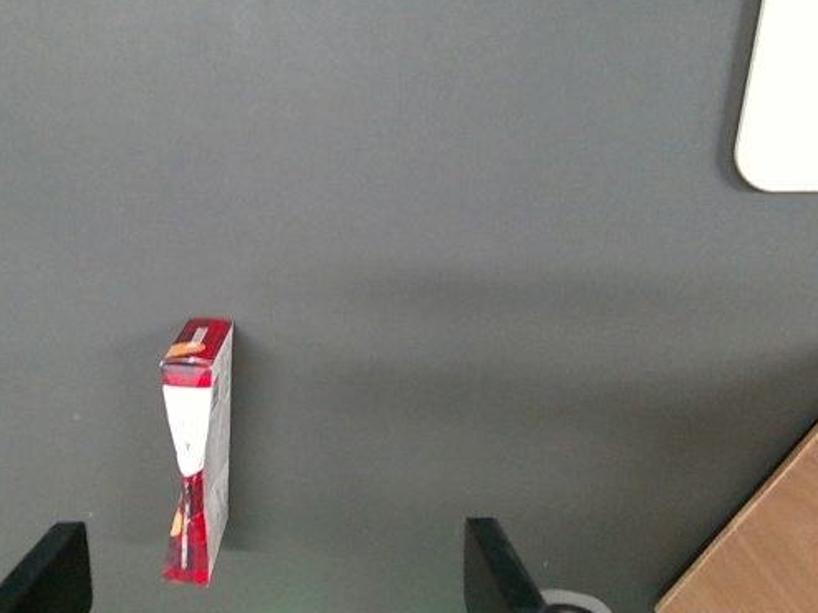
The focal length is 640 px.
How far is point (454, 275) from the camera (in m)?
0.554
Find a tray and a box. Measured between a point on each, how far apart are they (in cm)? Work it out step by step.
Tray: at (793, 62), depth ≈ 48.1 cm
Box: at (197, 449), depth ≈ 50.8 cm
Difference in the image plane ≈ 54.2 cm
Depth difference = 50.8 - 48.1 = 2.7 cm
Straight-line distance = √(difference in the image plane² + depth difference²) = √(54.2² + 2.7²) = 54.3 cm
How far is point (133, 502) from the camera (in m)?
0.650
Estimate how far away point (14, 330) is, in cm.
60.0
